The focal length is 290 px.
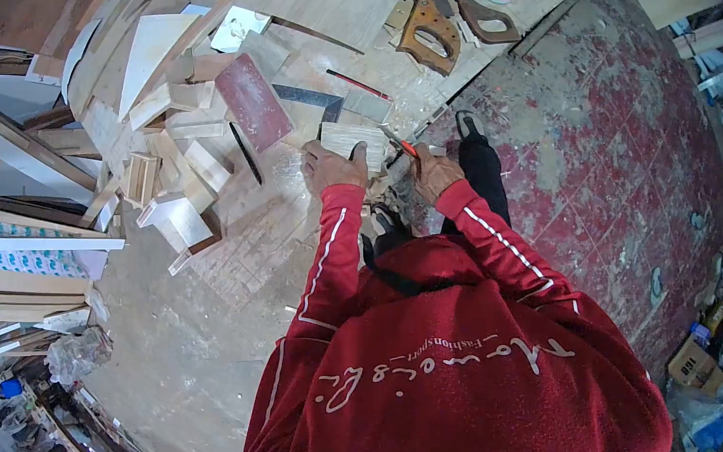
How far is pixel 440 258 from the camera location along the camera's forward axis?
42.5cm

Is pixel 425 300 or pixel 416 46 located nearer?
pixel 425 300

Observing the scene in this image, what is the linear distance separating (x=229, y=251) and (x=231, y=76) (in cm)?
37.8

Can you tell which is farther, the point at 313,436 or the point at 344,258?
the point at 344,258

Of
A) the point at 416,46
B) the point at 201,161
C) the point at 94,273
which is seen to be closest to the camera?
the point at 416,46

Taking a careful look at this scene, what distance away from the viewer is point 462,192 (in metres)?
0.42

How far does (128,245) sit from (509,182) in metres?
2.18

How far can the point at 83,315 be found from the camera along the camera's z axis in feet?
5.20

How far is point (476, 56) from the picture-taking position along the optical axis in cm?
48.7

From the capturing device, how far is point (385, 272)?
1.552 feet

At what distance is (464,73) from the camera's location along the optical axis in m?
0.50

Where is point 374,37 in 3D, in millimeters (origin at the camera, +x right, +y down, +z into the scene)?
(28, -362, 475)

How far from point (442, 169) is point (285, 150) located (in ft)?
1.00

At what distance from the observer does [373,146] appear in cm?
51.2

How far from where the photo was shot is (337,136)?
1.644 ft

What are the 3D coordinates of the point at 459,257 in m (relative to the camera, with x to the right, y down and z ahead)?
(0.152, 0.047, 0.432)

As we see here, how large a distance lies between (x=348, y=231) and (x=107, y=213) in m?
1.95

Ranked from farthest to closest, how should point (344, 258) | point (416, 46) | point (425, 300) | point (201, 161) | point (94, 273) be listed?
point (94, 273) > point (201, 161) > point (416, 46) > point (344, 258) > point (425, 300)

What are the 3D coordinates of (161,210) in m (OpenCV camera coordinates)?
(-0.489, -0.046, 0.595)

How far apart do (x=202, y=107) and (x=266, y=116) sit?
18.7 cm

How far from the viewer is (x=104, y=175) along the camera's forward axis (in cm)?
132.8

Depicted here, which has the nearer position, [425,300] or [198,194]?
[425,300]

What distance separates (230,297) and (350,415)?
1.745 ft
